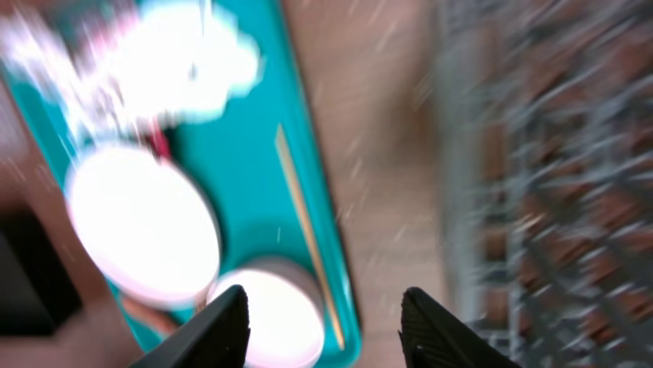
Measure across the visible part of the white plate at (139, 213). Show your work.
True span ≈ 19.1 cm
Edges: (94, 148), (195, 300)
Span in pixels = √((195 - 94)² + (300 - 148)²) = 182 px
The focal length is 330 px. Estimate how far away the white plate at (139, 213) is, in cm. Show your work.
Depth = focal length · true span / span in pixels = 330 · 19.1 / 182 = 34.6 cm
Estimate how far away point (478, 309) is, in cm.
29.6
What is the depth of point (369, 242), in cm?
31.1
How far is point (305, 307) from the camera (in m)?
0.31
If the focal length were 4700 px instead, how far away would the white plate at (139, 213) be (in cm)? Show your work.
Depth = focal length · true span / span in pixels = 4700 · 19.1 / 182 = 493.2 cm
